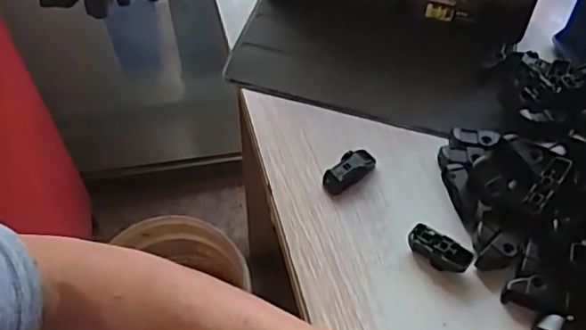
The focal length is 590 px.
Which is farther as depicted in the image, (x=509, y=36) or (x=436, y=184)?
(x=509, y=36)

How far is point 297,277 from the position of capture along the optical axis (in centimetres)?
42.7

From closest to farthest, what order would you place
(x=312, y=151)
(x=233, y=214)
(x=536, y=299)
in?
(x=536, y=299) → (x=312, y=151) → (x=233, y=214)

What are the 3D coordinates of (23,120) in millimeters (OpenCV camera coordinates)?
(-460, -75, 1010)

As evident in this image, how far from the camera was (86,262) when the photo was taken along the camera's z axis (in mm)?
358

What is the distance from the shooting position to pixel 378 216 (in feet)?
1.50

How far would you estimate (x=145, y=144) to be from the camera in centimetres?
147.4

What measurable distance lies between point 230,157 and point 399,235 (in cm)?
91.5

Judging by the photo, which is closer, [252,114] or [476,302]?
[476,302]

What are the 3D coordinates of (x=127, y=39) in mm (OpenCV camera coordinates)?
(-373, -283, 1337)

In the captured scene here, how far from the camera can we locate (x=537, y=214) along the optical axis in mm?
424

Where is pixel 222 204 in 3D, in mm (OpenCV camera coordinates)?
(-158, 89, 1322)

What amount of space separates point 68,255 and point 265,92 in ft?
0.76

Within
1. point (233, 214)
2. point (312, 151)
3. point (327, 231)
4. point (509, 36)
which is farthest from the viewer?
point (233, 214)

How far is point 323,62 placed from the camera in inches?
22.71

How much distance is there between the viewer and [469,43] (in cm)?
56.3

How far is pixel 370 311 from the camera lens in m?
0.41

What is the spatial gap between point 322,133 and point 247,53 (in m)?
0.11

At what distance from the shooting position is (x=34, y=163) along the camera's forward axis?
42.54 inches

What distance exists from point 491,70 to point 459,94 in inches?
1.40

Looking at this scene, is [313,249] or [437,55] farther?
[437,55]

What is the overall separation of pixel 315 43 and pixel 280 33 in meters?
0.04

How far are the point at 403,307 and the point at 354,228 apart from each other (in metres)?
0.07
